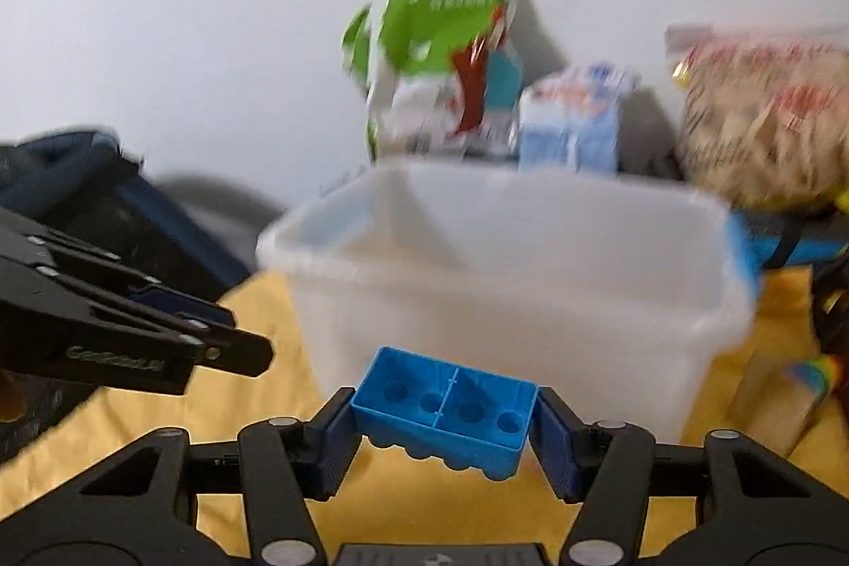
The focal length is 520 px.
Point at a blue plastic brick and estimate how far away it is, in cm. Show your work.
Location: (426, 406)
Edge pixels: (356, 392), (526, 435)
Size in pixels = √((526 − 356)² + (435 − 392)²) = 175 px
Physical size ≈ 4.3 cm
Distance from the camera = focal length × physical size ÷ size in pixels = 520 × 4.3 ÷ 175 = 12.8 cm
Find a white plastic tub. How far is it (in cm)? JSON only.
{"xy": [465, 241], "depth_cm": 43.1}
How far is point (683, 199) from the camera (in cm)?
34.3
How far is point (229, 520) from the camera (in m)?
0.274
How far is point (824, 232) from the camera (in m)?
0.373
